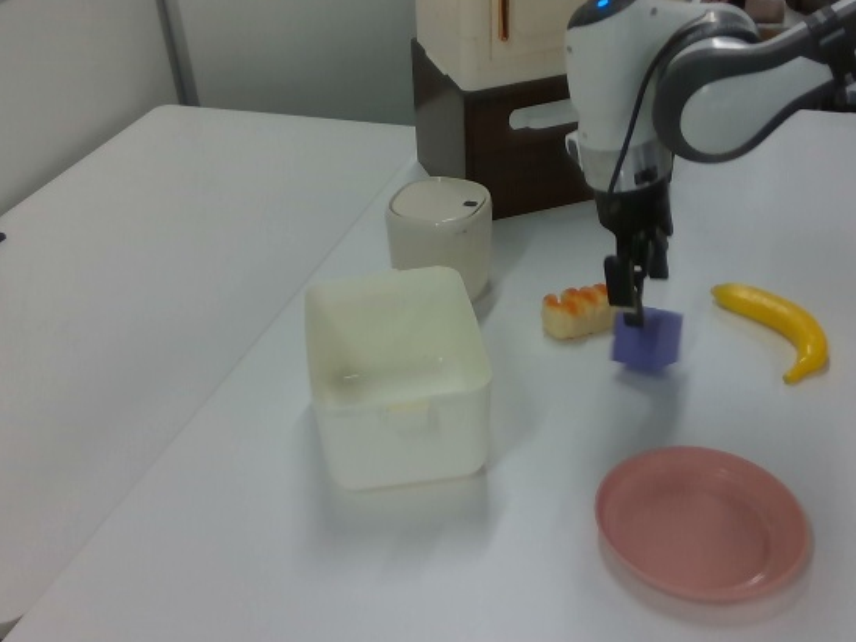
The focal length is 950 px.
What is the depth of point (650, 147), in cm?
92.4
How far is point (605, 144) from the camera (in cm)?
92.4
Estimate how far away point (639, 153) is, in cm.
92.3
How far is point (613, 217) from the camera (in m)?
0.984
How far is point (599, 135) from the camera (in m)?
0.923
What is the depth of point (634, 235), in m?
0.986
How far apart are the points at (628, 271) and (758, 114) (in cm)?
22.7
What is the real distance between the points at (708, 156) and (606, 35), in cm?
14.5
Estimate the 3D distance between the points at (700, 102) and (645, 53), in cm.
10.8
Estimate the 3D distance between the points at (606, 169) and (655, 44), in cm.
12.6
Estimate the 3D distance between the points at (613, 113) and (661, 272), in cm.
26.0
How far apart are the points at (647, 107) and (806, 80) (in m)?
0.160
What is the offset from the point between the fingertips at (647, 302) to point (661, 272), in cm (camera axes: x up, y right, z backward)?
3.5, 2.0, -1.6
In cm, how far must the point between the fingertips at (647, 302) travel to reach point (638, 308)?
5.5
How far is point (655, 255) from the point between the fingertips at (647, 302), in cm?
5.5
